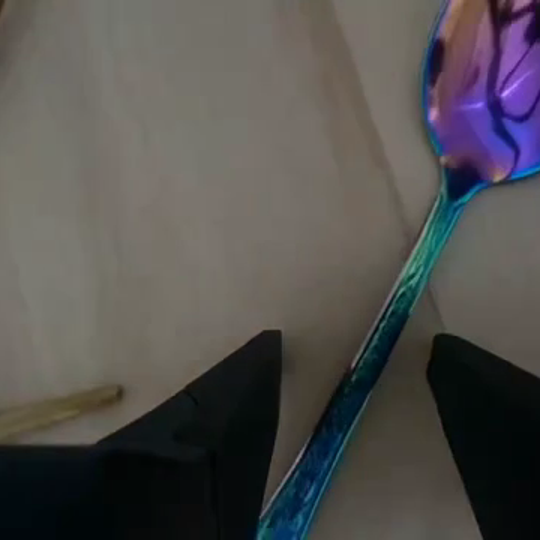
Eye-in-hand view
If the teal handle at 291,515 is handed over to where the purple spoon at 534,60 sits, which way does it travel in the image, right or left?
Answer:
right
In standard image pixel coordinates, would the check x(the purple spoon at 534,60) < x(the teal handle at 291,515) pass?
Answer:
no
